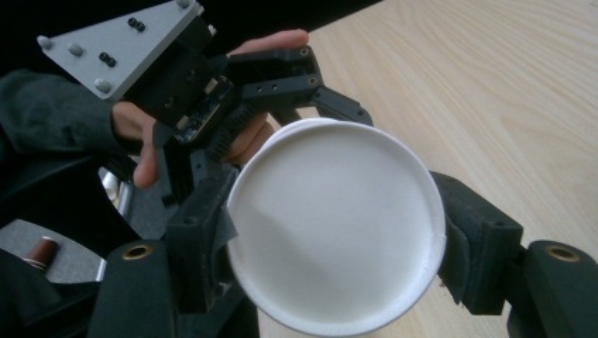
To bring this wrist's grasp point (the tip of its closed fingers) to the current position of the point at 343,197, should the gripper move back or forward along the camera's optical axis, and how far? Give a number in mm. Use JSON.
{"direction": "back", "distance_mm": 29}

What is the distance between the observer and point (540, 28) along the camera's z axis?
0.312 meters

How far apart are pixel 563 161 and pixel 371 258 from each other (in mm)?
229

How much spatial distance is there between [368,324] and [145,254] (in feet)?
0.181

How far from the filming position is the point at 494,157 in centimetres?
24.4

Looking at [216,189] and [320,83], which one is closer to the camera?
[216,189]

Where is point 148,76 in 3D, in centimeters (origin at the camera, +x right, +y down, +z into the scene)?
(-7.3, -4.5, 14.9)

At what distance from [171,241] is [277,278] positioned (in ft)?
0.094

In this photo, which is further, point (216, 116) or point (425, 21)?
point (425, 21)

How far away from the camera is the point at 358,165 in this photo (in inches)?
3.32

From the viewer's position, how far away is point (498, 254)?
0.226ft

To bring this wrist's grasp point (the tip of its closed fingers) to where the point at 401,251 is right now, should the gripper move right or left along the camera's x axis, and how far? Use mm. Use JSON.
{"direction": "right", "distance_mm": 19}

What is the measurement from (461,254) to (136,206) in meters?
1.400

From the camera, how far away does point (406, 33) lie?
0.381m

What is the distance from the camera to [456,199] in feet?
0.270

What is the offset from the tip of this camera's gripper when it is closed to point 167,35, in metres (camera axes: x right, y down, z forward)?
(-0.067, -0.066, 0.024)

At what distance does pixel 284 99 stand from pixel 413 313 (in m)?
0.159

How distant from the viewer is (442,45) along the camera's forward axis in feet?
1.133

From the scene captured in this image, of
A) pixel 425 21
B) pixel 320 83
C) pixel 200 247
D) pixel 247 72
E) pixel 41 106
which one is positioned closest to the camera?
pixel 200 247

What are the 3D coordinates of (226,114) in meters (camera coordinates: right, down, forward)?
(-0.044, -0.033, 0.188)

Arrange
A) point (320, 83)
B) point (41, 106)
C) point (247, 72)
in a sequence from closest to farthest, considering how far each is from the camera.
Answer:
point (320, 83) < point (247, 72) < point (41, 106)

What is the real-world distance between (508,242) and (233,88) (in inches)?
6.19

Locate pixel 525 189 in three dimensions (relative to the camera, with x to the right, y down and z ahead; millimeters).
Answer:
(165, 15, 221)

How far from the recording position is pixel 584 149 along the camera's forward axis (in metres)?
0.224

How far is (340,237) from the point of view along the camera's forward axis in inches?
3.25

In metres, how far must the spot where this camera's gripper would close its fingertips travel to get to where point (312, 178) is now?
0.029
